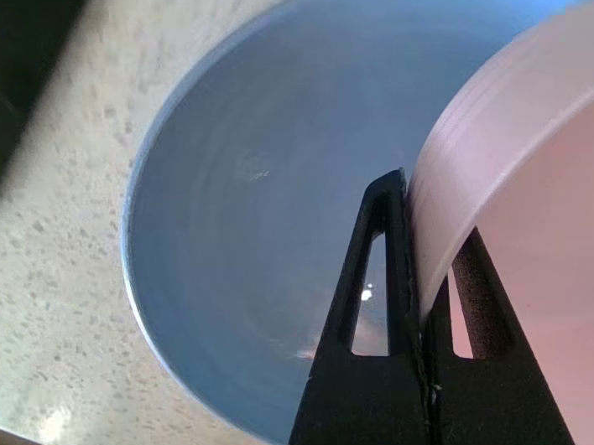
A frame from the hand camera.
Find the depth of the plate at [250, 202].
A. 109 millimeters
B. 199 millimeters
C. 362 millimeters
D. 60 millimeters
B.

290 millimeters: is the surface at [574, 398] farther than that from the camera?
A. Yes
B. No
B.

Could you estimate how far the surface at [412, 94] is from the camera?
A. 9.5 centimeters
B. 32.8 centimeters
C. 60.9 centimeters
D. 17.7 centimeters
D.

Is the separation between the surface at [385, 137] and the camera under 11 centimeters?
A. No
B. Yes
A.

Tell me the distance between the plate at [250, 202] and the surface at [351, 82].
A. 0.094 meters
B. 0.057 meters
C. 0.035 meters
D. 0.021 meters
B.

